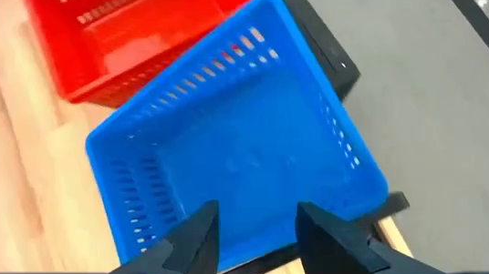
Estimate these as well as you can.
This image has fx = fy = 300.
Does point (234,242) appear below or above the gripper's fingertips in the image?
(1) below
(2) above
(1) below

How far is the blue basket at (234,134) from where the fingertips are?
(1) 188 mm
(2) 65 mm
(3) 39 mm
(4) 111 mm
(4) 111 mm

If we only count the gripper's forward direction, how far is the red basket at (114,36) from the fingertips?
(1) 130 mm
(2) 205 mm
(2) 205 mm

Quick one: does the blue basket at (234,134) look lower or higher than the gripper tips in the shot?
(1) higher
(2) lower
(1) higher

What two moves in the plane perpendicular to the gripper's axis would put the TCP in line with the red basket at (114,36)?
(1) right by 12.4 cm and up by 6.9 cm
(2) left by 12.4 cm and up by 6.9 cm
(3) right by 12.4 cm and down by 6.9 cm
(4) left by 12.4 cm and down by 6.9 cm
(2) left by 12.4 cm and up by 6.9 cm

